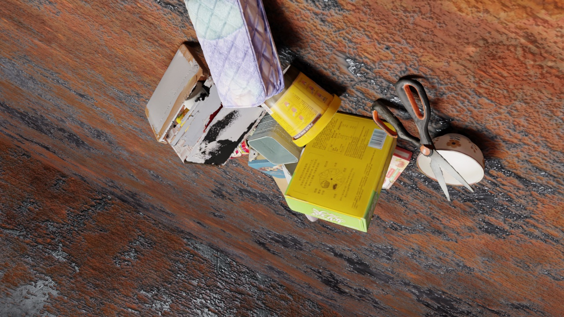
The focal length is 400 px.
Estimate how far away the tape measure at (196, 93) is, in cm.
93.0
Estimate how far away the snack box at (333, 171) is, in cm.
77.8
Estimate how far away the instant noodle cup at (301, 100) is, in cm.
75.0
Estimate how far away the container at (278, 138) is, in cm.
85.4
